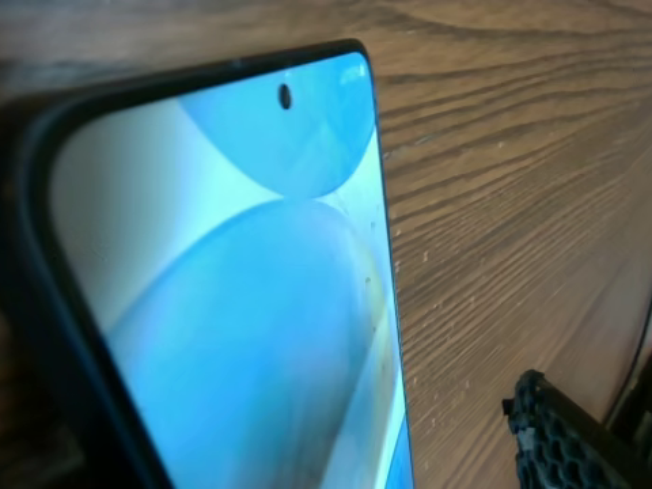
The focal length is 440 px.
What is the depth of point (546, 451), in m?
0.080
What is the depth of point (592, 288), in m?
0.269
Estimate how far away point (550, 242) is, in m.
0.202
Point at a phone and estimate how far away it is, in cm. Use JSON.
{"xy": [170, 196], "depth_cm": 6.0}
